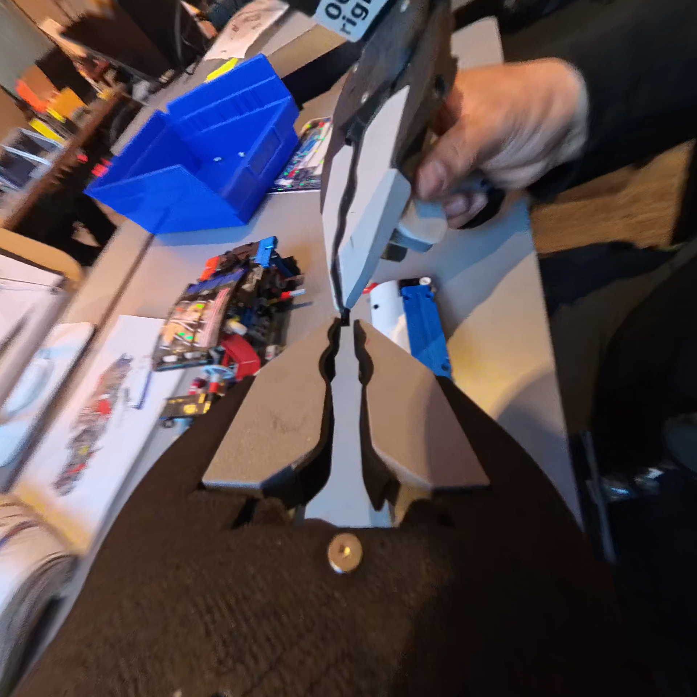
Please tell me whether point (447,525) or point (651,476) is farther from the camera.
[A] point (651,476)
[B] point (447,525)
A
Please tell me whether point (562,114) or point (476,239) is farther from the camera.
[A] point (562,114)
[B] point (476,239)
B
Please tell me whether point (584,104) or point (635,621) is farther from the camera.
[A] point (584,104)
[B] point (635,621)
A
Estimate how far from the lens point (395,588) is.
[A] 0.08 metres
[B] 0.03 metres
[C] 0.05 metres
C
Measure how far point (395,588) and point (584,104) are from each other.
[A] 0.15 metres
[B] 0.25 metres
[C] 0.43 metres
B
